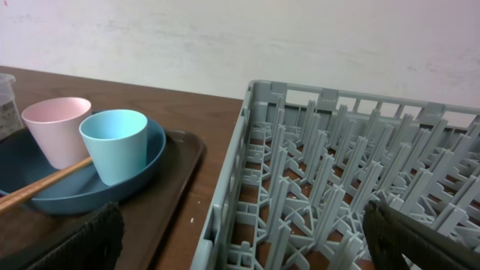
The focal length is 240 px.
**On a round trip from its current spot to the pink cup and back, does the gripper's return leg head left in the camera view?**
No.

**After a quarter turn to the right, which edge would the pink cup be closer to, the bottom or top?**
Top.

